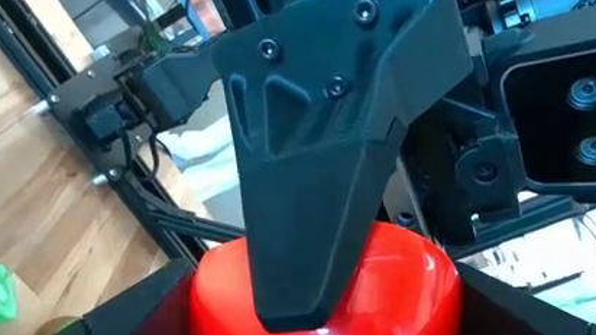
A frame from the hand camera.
A string stretched from the red halved fruit at [356, 331] to the spot at pixel [507, 117] would measure 4 inches.
From the lens, the red halved fruit at [356, 331] is about 3 inches away.
Relative to the camera, the spot at pixel [133, 195] sits at a depth of 24 inches.
For the spot at pixel [25, 65] versus the spot at pixel [507, 117], closer to the camera is the spot at pixel [507, 117].
The distance from the camera to the spot at pixel [184, 215] exceeds that to the spot at pixel [439, 311] by 22 inches.
The spot at pixel [252, 111] is at a depth of 5 inches.
The distance from the camera to the spot at pixel [177, 290] is 3 inches.
